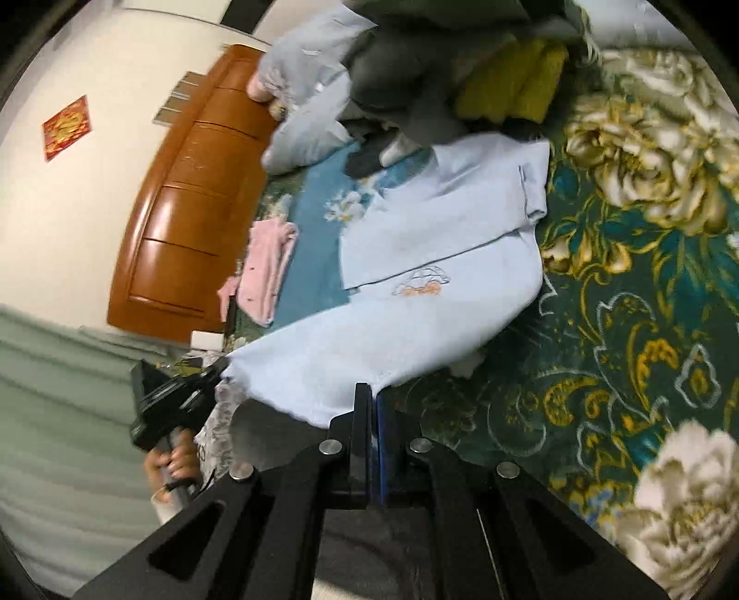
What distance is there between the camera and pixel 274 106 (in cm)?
112.8

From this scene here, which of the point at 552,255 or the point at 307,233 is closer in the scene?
the point at 552,255

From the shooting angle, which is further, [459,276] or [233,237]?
[233,237]

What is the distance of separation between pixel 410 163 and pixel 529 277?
31.5cm

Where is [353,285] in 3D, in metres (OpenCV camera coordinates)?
(-0.027, -0.053, 0.485)

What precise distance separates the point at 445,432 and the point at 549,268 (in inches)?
8.57

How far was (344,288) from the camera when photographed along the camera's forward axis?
1.631 feet

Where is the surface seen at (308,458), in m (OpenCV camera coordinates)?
(-0.018, 0.043, 0.077)

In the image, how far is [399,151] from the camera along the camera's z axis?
18.16 inches

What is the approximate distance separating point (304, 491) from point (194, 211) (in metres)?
1.360

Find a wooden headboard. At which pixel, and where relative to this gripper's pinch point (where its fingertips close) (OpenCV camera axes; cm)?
(194, 194), offset (-80.2, -59.8, 90.1)

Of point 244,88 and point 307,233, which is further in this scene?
point 244,88

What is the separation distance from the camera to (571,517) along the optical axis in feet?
0.140

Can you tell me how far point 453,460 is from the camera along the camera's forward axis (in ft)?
0.240

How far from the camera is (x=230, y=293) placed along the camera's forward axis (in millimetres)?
1095

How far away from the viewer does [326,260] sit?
605mm

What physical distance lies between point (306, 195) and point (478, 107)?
0.621m

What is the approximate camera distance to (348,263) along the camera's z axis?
19.46 inches
